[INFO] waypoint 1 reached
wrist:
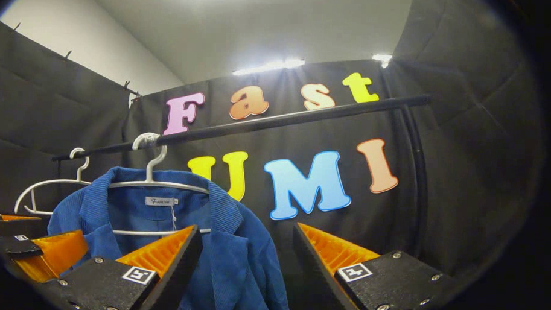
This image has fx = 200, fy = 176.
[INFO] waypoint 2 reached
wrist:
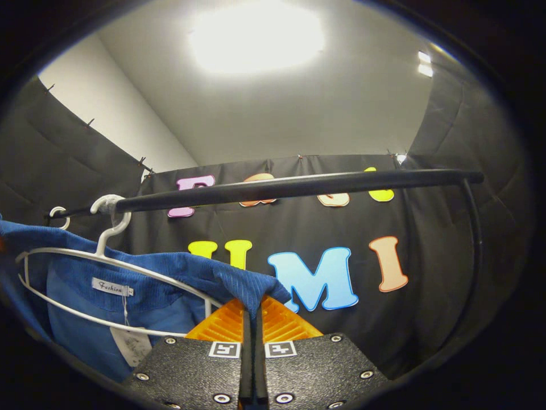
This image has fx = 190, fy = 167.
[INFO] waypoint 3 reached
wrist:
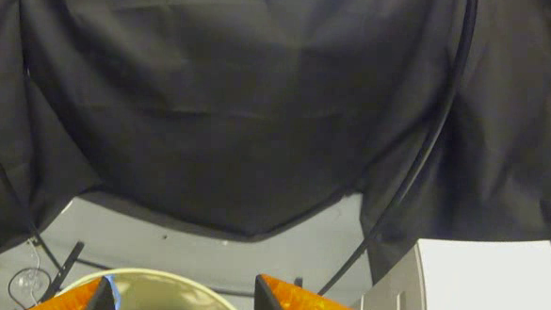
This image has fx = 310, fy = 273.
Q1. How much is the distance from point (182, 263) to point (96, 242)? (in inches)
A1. 14.8 in

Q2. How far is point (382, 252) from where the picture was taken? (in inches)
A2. 48.9 in

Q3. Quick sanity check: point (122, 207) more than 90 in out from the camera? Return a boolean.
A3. False

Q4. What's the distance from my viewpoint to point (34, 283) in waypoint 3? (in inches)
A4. 29.0 in

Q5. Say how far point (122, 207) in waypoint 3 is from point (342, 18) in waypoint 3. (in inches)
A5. 47.8 in

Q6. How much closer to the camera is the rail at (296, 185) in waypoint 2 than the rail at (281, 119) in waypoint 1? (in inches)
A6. 4.6 in

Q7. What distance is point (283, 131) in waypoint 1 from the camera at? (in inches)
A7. 37.1 in

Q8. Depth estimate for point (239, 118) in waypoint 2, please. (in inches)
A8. 81.5 in

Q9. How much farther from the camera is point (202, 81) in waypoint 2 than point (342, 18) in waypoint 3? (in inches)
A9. 26.0 in

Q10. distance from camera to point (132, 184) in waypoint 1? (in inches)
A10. 9.3 in

